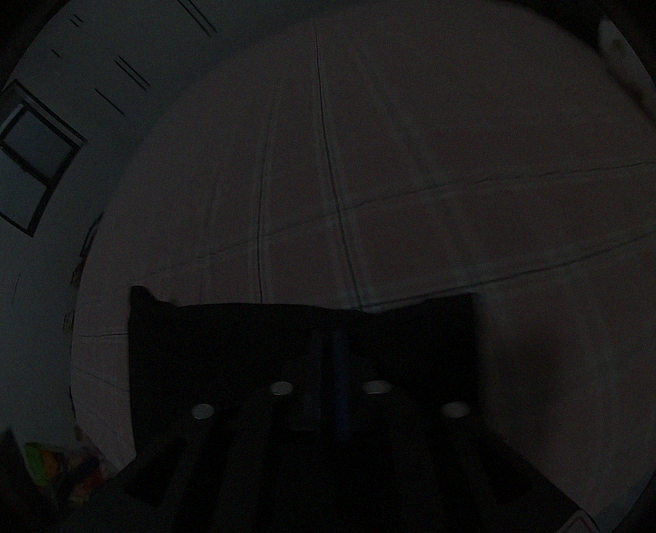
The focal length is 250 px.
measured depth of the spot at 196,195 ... 12 inches
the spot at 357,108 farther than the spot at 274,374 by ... 4 inches
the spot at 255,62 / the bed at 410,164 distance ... 29 inches
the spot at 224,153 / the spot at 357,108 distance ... 8 inches
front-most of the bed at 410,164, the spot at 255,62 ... The bed at 410,164
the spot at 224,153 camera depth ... 13 inches
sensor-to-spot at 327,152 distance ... 9 inches
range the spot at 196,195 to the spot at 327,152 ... 8 inches
